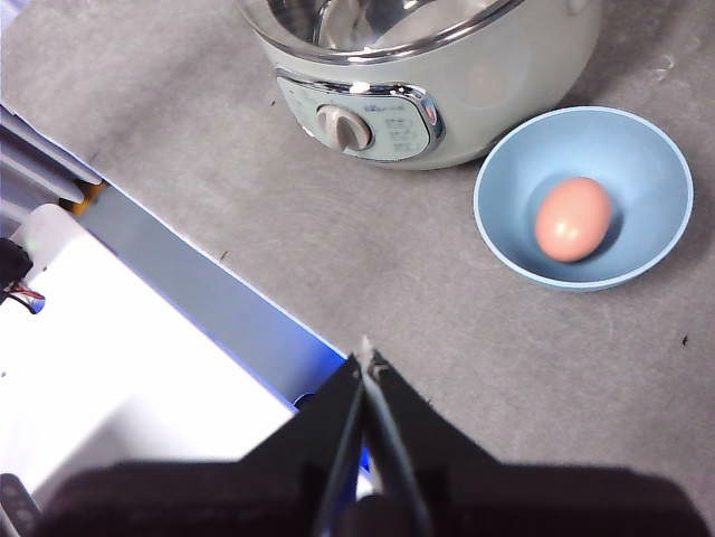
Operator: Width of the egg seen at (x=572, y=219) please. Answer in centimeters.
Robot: 4.2 centimeters
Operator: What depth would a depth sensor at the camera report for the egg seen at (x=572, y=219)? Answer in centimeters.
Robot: 31.5 centimeters
